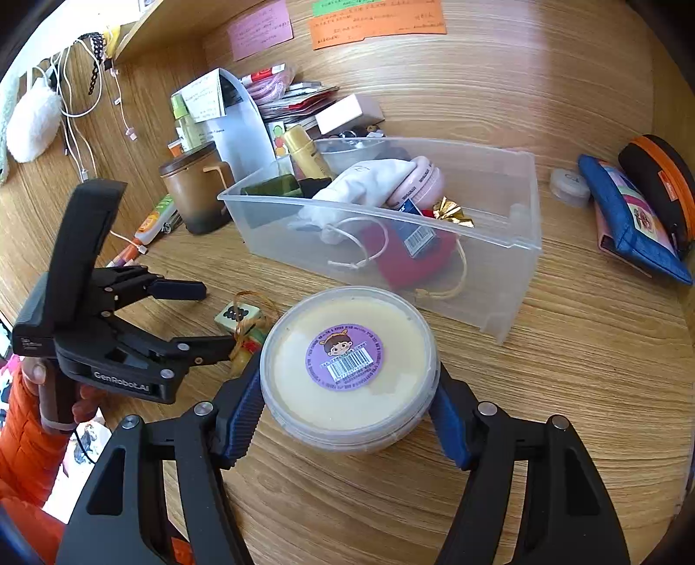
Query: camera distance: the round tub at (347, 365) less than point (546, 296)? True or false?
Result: true
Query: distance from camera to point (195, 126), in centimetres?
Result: It's 33.8 cm away.
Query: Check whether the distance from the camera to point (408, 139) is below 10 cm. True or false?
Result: false
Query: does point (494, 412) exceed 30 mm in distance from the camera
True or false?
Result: true
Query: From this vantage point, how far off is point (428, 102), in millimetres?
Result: 303 mm, roughly.
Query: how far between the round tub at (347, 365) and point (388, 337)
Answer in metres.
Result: They're about 0.019 m apart.
